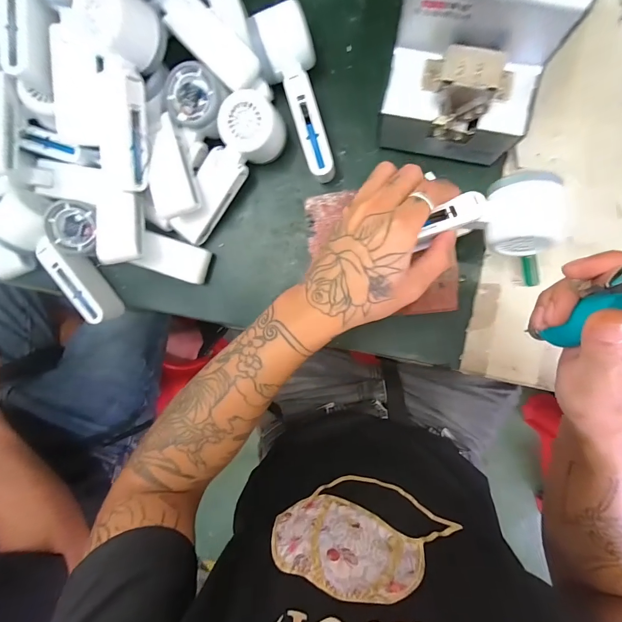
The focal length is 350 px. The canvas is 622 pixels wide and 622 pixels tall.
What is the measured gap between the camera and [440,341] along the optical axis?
39.4 centimetres

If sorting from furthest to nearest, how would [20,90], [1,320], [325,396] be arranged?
[1,320] > [325,396] > [20,90]

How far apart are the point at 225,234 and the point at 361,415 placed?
1.059 ft

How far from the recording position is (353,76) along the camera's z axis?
39.0cm

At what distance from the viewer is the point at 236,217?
41.1 centimetres

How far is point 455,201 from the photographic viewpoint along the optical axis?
28.4cm

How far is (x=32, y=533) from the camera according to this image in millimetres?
406

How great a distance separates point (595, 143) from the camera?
35.6cm

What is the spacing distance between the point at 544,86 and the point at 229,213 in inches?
14.33

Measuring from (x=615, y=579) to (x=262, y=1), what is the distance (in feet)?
2.182

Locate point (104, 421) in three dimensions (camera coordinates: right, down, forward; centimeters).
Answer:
(-34.8, 18.8, 61.0)

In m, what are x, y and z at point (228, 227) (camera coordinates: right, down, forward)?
(-0.095, -0.097, 0.414)

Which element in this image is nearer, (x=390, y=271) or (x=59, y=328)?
(x=390, y=271)

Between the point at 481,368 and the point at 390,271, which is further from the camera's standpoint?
the point at 481,368

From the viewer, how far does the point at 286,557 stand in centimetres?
25.4

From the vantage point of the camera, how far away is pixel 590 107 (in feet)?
1.169

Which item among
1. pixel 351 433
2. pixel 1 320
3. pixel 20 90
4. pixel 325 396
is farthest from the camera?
pixel 1 320

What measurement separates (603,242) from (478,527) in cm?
31.4

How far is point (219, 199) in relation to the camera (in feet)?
1.270

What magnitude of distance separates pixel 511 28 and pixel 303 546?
0.435 metres

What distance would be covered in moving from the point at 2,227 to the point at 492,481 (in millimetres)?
1212

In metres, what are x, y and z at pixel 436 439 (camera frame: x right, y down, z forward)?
(0.176, 0.179, 0.481)

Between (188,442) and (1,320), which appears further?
(1,320)
